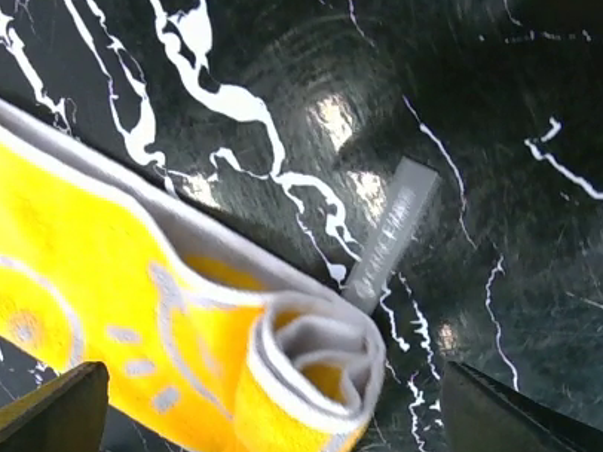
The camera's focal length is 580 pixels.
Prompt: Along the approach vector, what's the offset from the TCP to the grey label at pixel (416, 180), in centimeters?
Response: 7.2 centimeters.

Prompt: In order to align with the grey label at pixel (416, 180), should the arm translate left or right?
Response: Right, judging by the image.

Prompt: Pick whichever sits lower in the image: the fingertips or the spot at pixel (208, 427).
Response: In the image, the spot at pixel (208, 427) appears lower than the fingertips.

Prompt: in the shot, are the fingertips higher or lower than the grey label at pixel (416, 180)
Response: The fingertips are lower in the shot.

